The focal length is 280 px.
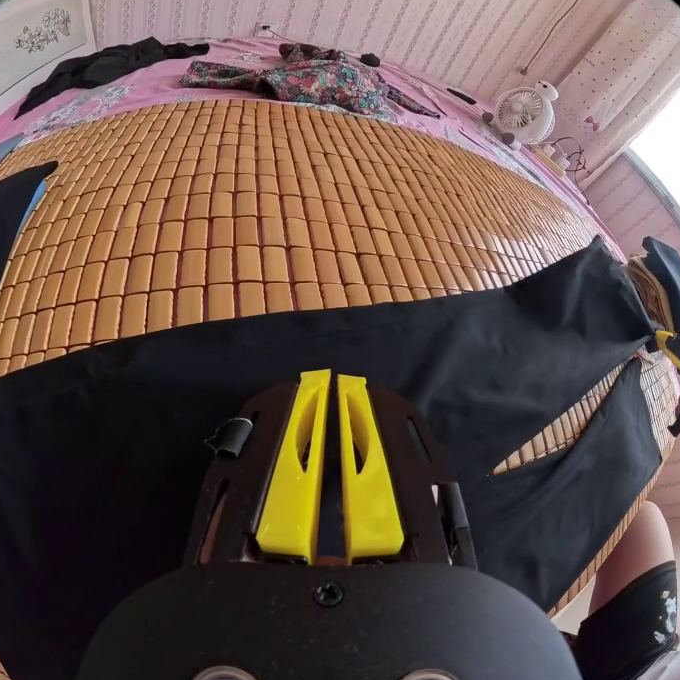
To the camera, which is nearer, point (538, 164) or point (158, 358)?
point (158, 358)

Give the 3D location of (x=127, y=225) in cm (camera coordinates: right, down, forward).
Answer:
(-23.5, -13.5, 25.0)

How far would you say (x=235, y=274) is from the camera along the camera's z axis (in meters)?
0.257

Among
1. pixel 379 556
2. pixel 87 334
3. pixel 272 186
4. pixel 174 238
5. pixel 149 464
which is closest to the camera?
pixel 379 556

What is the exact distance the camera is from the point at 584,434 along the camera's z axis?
30.2cm

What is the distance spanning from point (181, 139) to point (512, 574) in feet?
2.361

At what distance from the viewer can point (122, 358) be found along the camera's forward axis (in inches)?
7.22

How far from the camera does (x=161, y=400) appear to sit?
0.594ft

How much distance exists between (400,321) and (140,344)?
0.239 m

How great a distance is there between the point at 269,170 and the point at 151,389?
12.52 inches

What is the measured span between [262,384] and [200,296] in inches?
4.06

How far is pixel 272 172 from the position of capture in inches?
13.58

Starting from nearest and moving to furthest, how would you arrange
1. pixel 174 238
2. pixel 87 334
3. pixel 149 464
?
pixel 149 464
pixel 87 334
pixel 174 238

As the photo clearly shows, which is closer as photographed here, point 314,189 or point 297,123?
point 314,189

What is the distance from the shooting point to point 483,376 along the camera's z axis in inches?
11.11

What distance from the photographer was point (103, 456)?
14.8 cm

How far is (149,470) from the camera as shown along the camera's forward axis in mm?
157

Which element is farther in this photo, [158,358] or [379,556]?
[158,358]

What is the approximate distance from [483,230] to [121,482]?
58.7 cm

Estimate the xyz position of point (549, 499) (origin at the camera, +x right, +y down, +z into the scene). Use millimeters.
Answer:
(246, 177, 238)

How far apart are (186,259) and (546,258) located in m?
0.650

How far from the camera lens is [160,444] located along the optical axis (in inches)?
6.60

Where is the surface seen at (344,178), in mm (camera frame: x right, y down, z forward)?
(7, -240, 385)
